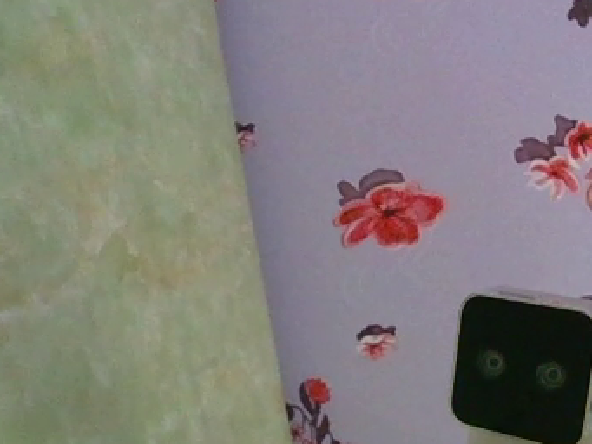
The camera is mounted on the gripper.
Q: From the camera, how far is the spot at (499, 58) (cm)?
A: 72.3cm
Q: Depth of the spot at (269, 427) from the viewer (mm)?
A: 618mm
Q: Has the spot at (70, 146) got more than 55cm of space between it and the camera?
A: Nope
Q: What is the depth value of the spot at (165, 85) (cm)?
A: 56.1cm
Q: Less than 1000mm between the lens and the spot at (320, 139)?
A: Yep
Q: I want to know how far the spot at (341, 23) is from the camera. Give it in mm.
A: 769mm
